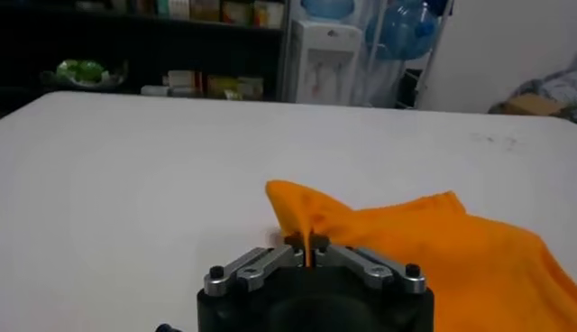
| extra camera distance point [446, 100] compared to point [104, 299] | 1926 millimetres |
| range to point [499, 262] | 278 millimetres |
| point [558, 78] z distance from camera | 2111 millimetres |
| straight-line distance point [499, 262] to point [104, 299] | 346 millimetres |
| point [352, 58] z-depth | 1489 millimetres |
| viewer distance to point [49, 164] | 365 millimetres |
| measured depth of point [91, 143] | 418 millimetres |
